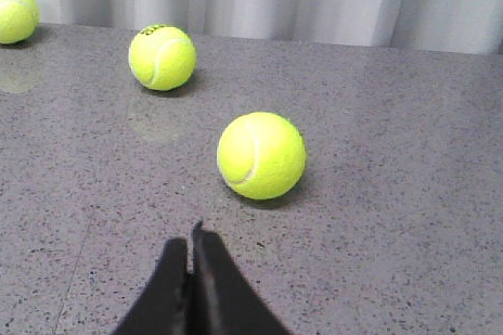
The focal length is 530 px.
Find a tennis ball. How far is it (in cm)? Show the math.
Pixel: (260, 152)
Edge pixels: (217, 155), (306, 155)
Span in pixels = 306 - 217 = 89 px
Actual span ≈ 6.5 cm
Depth = focal length × actual span / span in pixels = 530 × 6.5 / 89 = 38.7 cm
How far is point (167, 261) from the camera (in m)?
0.100
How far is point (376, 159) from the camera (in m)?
0.466
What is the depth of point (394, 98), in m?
0.563
